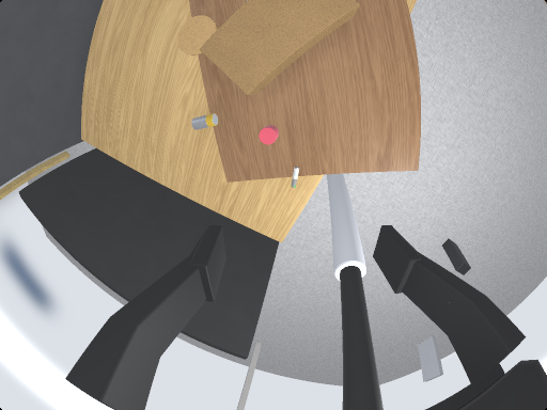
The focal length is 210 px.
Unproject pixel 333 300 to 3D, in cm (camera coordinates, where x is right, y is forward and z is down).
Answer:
(54.7, 173.4, 86.7)

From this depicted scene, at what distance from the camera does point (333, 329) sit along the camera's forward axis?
6.600ft

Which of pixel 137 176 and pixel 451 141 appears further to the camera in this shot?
pixel 451 141

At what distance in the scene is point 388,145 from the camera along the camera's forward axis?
0.363 metres

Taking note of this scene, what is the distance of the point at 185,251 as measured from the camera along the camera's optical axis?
477mm

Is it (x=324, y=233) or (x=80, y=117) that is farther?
(x=324, y=233)

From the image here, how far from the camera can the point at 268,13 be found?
231 millimetres

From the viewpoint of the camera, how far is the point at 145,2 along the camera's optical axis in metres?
0.266

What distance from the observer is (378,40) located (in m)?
0.265

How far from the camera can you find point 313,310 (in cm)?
186.0

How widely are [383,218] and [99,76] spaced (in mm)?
1544

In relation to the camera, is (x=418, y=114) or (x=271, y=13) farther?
(x=418, y=114)

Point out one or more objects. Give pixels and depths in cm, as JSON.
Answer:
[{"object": "battery", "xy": [295, 177], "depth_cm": 42.6}, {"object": "coaster", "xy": [196, 34], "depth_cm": 30.8}, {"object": "cylinder", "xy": [268, 135], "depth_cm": 37.2}, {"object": "box", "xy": [271, 37], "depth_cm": 25.3}]

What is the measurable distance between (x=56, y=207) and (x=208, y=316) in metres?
0.506

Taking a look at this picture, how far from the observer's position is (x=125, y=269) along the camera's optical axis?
36.4 cm

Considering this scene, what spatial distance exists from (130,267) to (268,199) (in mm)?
349

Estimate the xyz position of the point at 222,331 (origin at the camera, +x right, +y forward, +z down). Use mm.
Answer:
(-101, 362, 252)

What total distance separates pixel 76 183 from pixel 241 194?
53.5 cm
